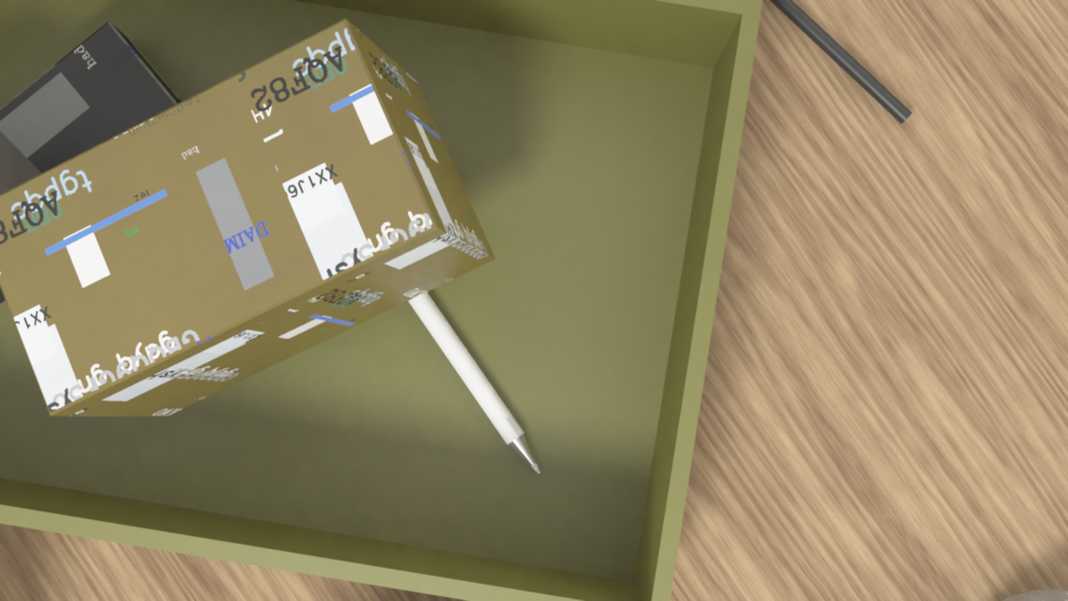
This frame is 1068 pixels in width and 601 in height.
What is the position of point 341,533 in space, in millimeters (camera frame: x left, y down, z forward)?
(69, 83, 507)

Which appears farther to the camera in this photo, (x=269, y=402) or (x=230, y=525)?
(x=269, y=402)

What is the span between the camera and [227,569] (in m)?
0.509

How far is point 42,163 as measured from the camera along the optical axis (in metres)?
0.489

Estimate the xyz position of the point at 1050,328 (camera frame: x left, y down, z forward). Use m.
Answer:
(-0.188, 0.010, 0.515)

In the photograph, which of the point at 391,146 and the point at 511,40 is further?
the point at 511,40

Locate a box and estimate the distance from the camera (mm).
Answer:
(234, 231), 396 mm

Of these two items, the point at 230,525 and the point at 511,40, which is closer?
the point at 230,525

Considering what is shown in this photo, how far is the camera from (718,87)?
488 millimetres

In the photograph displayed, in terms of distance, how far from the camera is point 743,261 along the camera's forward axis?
1.695 ft

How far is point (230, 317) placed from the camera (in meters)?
0.394

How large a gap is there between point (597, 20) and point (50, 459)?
24.9cm

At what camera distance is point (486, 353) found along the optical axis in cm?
51.1

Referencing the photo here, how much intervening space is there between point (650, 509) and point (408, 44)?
0.190 m

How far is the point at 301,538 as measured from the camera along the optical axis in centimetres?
47.5

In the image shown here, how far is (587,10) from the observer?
0.471 metres

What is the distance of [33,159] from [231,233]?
0.432ft

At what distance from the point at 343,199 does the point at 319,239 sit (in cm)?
1.3
